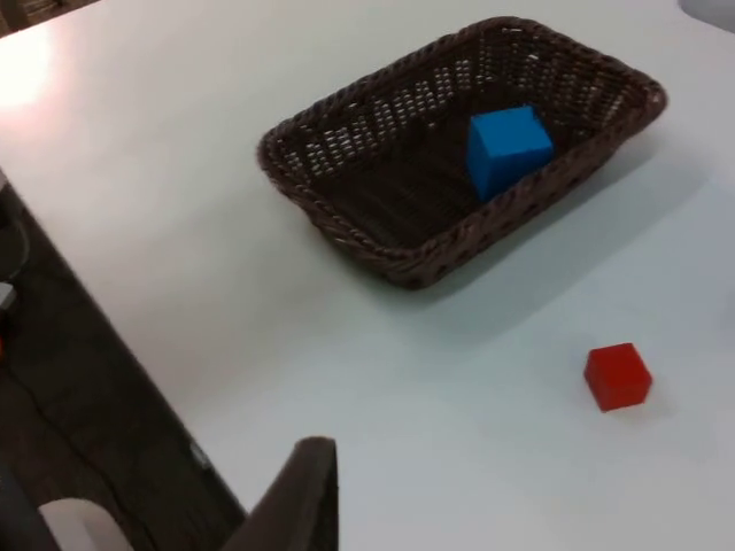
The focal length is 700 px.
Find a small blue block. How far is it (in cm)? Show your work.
Position in the image: (509, 146)
Endpoints: (467, 166), (540, 123)
Size in pixels = sqrt((540 - 467)^2 + (166 - 123)^2) = 85 px
Actual size ≈ 6.5 cm
Distance from the camera = focal length * actual size / size in pixels = 700 * 6.5 / 85 = 53.5 cm
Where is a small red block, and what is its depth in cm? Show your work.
Position in the image: (618, 378)
Endpoints: (611, 347), (624, 406)
Size in pixels = sqrt((624 - 611)^2 + (406 - 347)^2) = 60 px
Actual size ≈ 3.7 cm
Distance from the camera = focal length * actual size / size in pixels = 700 * 3.7 / 60 = 43.2 cm
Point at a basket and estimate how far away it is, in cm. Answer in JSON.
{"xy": [371, 160], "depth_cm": 60.9}
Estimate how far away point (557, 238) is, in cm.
54.9
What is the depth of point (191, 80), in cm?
73.4
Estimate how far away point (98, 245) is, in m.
0.58
